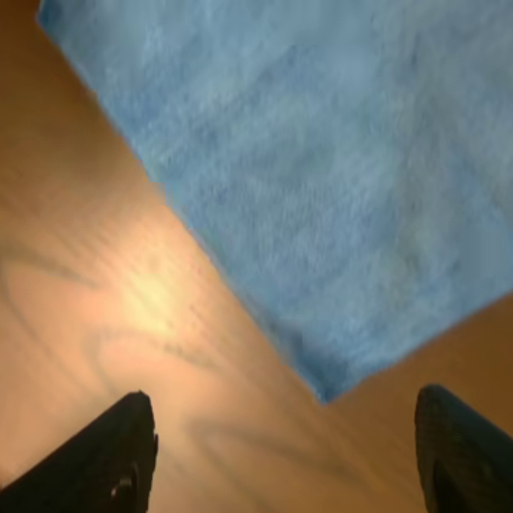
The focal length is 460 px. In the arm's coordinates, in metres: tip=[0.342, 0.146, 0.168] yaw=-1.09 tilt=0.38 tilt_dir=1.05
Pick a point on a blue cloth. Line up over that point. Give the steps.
Blue cloth: pixel (395, 147)
Where the gripper would land: (341, 280)
Error right in the image ≈ 0.028 m
Error up in the image ≈ 0.076 m
Image right, in the arm's axes = (cos(yaw), sin(yaw)) = (cos(-1.09), sin(-1.09)) = (0.462, -0.887)
Image up, in the arm's axes = (-sin(yaw), cos(yaw)) = (0.887, 0.462)
Move = error right · image right + error up · image up = 0.028 · (0.462, -0.887) + 0.076 · (0.887, 0.462) = (0.080, 0.010) m
Target = tip + move = (0.342, 0.146) + (0.080, 0.010) = (0.422, 0.156) m
Length of the move = √(0.080² + 0.010²) = 0.081 m
Lined up to begin with (within 0.02 m)? 0.081 ≥ 0.02, so no
